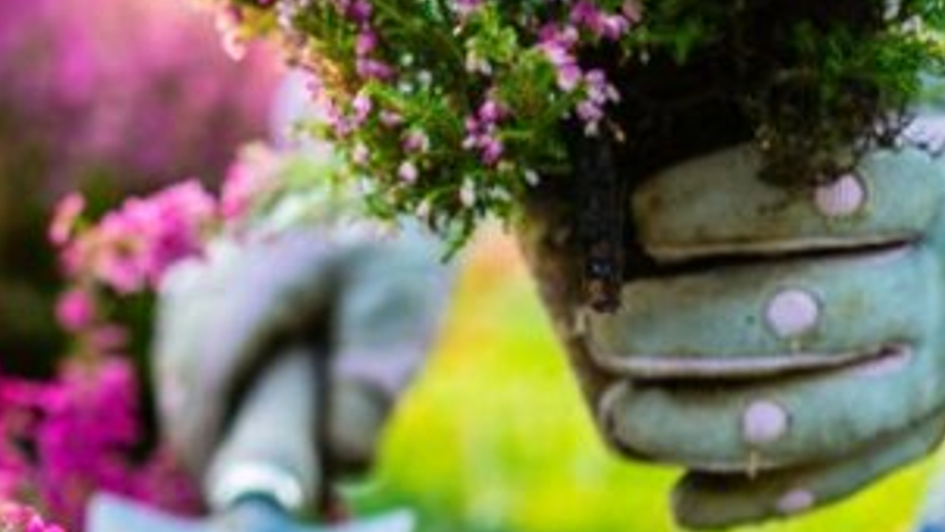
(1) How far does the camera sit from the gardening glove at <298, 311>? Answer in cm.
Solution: 105.1 cm.
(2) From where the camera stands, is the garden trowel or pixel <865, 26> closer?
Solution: Pixel <865, 26>.
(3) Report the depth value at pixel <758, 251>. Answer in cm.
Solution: 78.0 cm.
